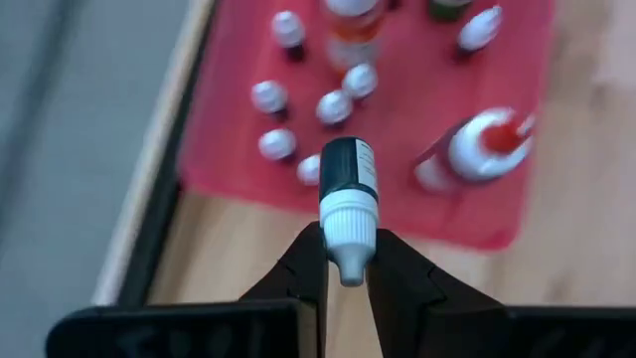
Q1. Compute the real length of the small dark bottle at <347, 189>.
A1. 4.5 centimeters

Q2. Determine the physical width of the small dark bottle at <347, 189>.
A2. 1.7 centimeters

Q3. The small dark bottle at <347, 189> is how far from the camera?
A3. 9.3 centimeters

